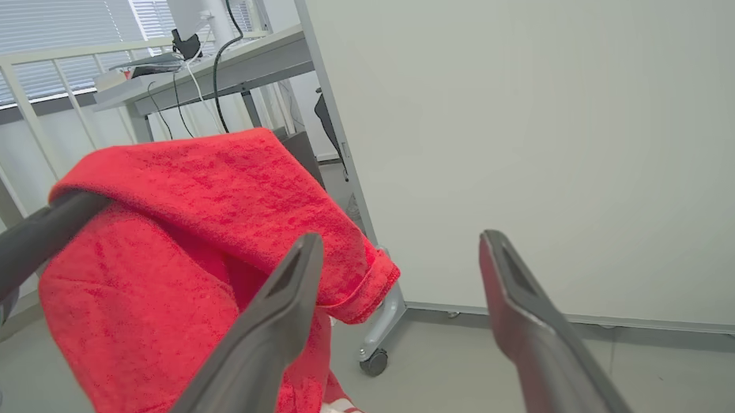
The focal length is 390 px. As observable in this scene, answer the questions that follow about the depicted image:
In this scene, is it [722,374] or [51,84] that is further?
[51,84]

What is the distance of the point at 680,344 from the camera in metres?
0.70

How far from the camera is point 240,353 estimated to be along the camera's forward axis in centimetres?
7.3

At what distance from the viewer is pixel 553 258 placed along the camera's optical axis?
72.6 cm

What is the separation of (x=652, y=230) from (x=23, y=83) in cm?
261.8

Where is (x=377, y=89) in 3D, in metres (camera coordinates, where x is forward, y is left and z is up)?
(0.756, -0.019, 0.229)

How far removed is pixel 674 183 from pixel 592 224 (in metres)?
0.14

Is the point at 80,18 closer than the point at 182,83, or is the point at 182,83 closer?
the point at 182,83

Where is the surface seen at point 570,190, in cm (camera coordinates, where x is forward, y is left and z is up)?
(65.7, -35.4, 2.6)

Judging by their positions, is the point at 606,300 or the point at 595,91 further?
the point at 606,300

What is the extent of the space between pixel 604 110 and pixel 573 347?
63.2cm

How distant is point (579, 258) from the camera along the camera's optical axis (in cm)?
70.0

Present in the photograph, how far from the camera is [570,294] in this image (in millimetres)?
741

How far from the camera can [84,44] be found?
2089mm

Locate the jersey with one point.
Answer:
(192, 234)

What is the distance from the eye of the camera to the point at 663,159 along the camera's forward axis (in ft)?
1.85

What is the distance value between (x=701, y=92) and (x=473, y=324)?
0.68m

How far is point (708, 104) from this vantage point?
50.7 cm
